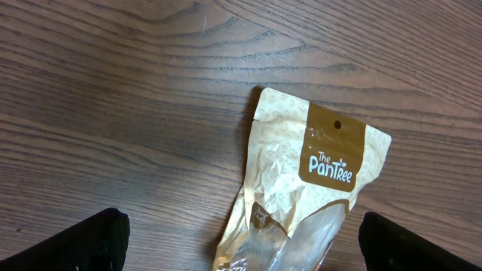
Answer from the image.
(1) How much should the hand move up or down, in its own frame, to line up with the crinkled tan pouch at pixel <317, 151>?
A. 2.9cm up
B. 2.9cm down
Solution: B
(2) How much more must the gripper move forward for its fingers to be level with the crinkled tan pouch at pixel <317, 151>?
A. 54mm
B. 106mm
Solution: B
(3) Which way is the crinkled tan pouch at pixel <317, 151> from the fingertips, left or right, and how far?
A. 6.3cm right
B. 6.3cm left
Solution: A
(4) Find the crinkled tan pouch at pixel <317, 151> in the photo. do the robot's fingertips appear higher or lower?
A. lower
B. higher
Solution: A
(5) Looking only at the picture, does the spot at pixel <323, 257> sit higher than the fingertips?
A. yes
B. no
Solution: B
